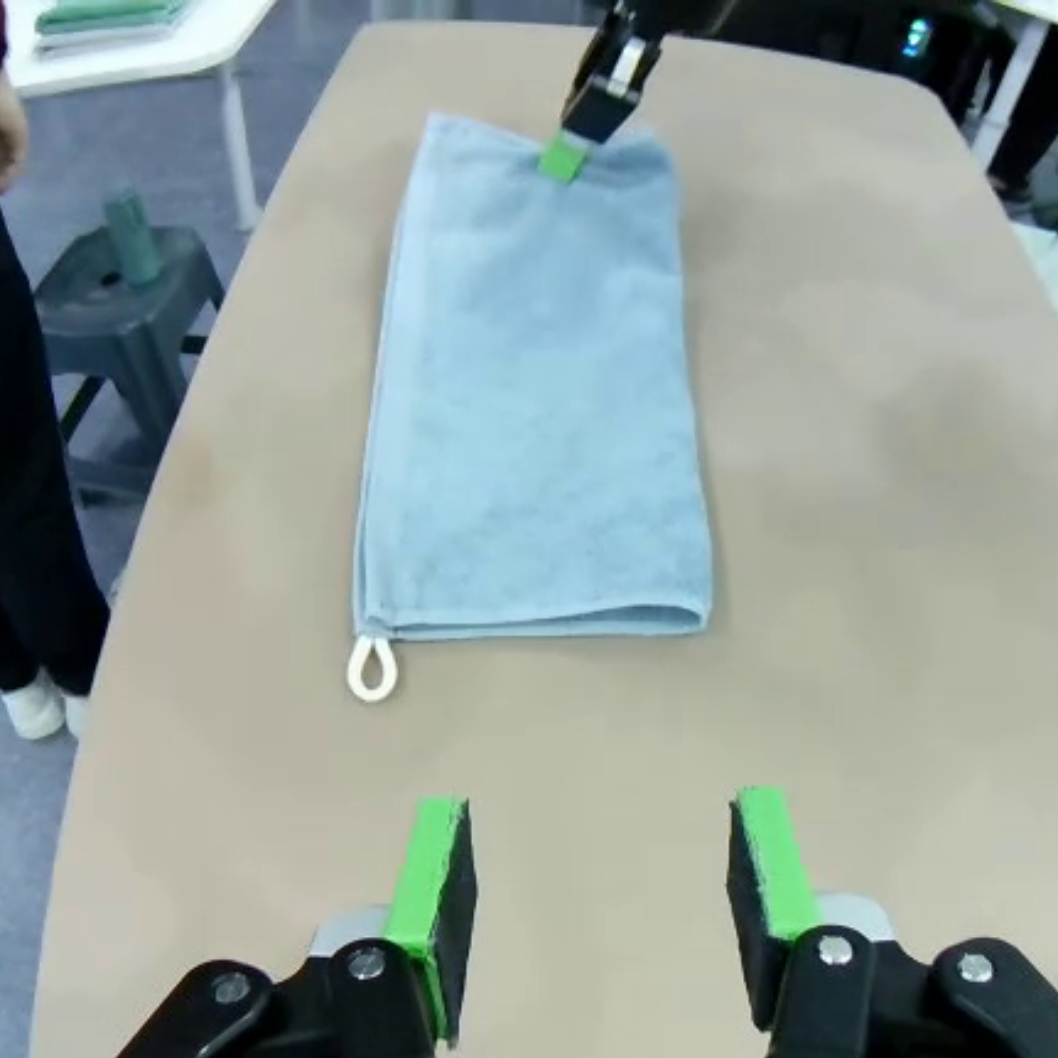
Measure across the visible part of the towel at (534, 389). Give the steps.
Real size ≈ 18.0 cm
Edges: (374, 389), (688, 389)
Size in pixels = 688 − 374 = 314 px
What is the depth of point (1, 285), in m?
0.59
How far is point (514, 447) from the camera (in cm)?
47.0
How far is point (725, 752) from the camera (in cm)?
39.7
